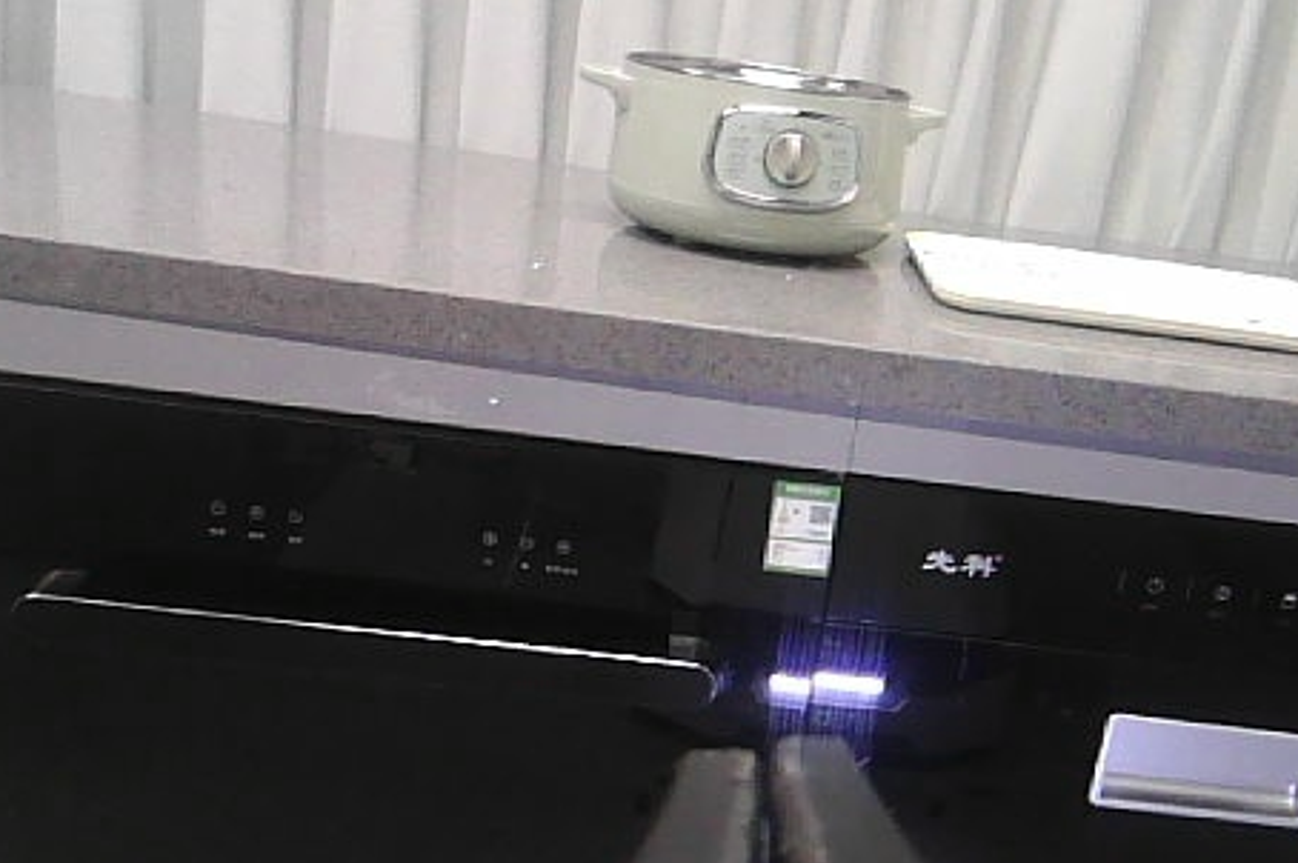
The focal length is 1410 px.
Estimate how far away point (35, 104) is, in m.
1.35
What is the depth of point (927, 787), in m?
1.02
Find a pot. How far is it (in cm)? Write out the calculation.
Location: (739, 155)
Endpoints: (616, 139), (902, 175)
Size in pixels = sqrt((902 - 616)**2 + (175 - 139)**2) = 288 px
Real size ~ 23.0 cm
Distance from the camera = focal length * real size / size in pixels = 1410 * 23.0 / 288 = 112.6 cm
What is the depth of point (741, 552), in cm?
95.4
